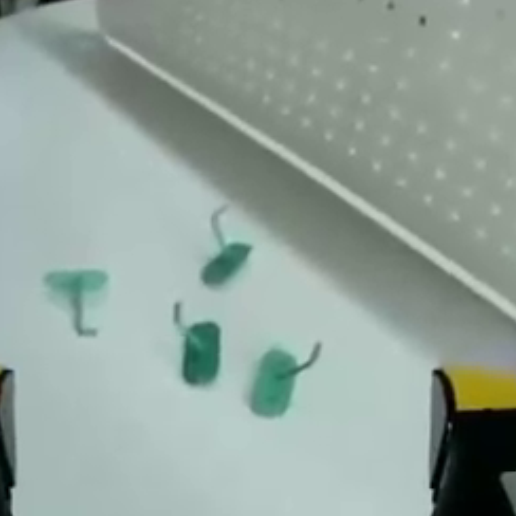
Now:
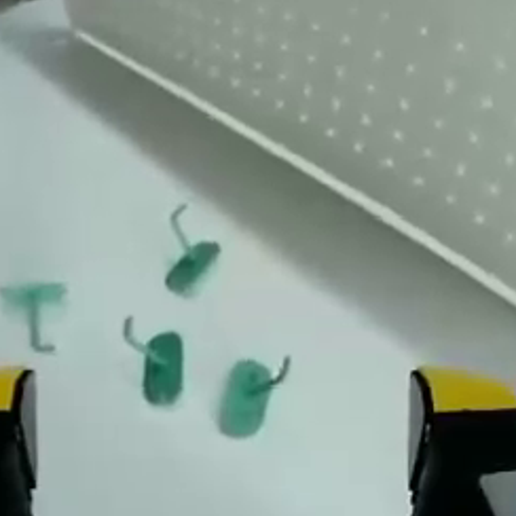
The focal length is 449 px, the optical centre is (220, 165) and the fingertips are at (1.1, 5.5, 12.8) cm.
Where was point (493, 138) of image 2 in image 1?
[496, 165]
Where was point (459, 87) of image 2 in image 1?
[466, 118]
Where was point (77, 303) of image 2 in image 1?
[116, 291]
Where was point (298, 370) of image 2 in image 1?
[325, 356]
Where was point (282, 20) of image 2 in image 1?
[308, 44]
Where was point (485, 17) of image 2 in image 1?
[489, 58]
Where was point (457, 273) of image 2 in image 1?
[458, 285]
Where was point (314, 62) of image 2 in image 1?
[339, 86]
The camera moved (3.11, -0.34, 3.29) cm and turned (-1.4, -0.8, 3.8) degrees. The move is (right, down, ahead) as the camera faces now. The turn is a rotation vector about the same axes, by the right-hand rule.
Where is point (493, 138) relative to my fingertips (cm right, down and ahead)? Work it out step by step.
Same point in image 1: (496, 165)
Lens distortion: too large to triangulate
Depth ~ 23.2 cm
Right of the camera ~ 16.3 cm
Down from the camera ~ -1.6 cm
Offset = (right, down, depth) - fingertips = (16.3, -1.6, 23.2) - (1.1, 5.5, 12.8) = (15.2, -7.1, 10.4) cm
Between the fingers? no
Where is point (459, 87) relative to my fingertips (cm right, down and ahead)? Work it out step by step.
Same point in image 1: (466, 118)
Lens distortion: too large to triangulate
Depth ~ 23.6 cm
Right of the camera ~ 14.2 cm
Down from the camera ~ -4.6 cm
Offset = (right, down, depth) - fingertips = (14.2, -4.6, 23.6) - (1.1, 5.5, 12.8) = (13.1, -10.1, 10.8) cm
Between the fingers? no
